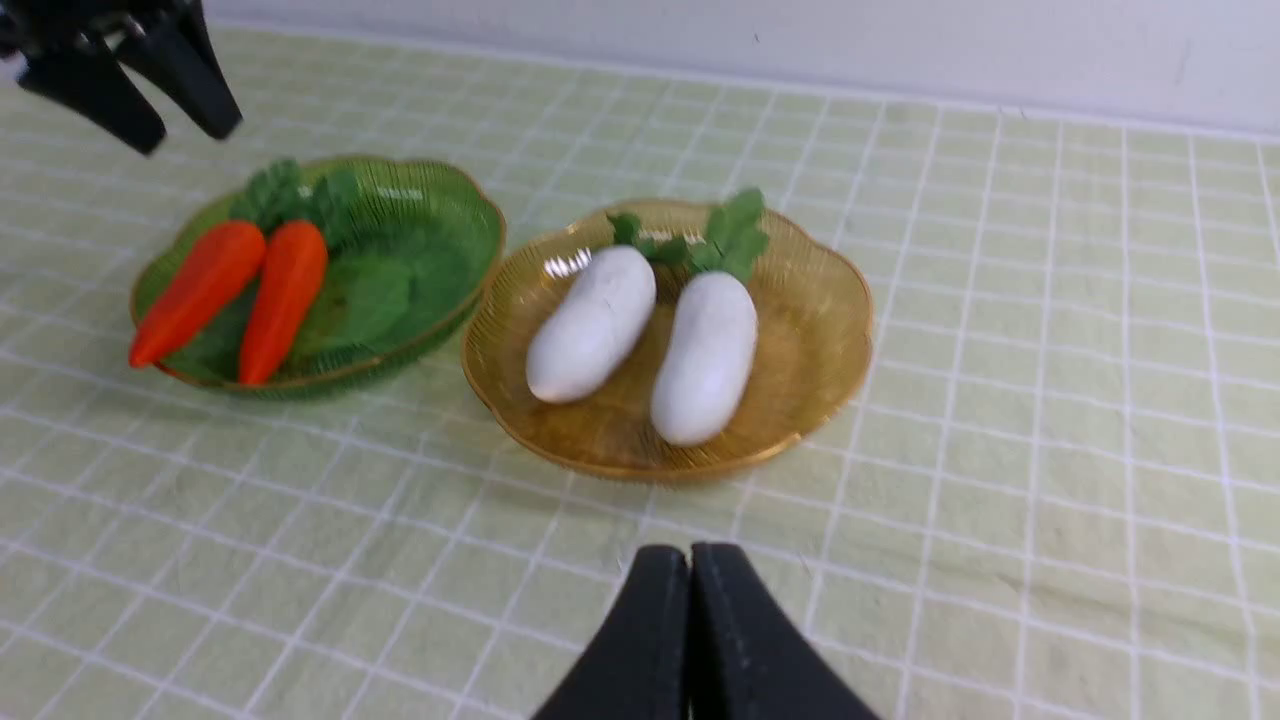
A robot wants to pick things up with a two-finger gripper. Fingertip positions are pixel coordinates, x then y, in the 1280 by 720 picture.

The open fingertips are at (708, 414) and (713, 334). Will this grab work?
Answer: No

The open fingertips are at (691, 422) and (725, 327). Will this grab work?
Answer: No

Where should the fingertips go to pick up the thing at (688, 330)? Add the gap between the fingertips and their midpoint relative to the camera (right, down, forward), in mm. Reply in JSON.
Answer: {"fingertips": [[656, 367], [767, 378]], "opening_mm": 67, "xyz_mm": [30, -2, 535]}

